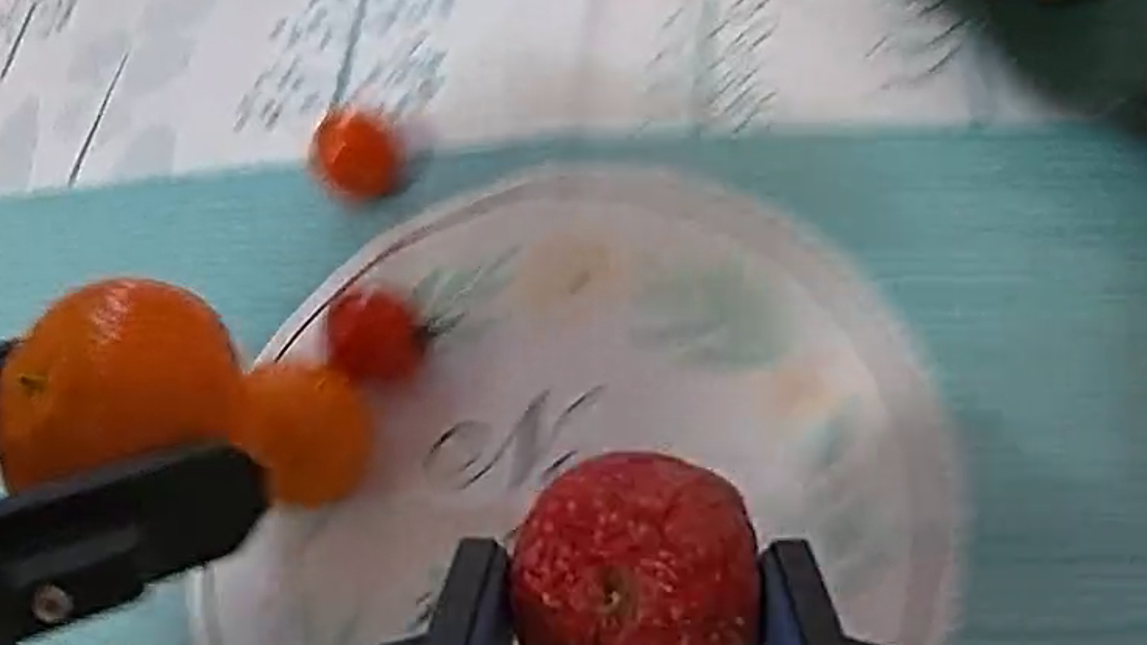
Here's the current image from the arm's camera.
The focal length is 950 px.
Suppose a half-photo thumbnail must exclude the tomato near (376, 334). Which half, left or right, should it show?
right

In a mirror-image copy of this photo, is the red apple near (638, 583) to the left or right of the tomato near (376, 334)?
left

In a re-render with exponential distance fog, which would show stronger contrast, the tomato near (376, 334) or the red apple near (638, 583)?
the red apple

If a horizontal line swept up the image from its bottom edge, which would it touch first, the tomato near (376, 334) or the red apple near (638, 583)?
the red apple

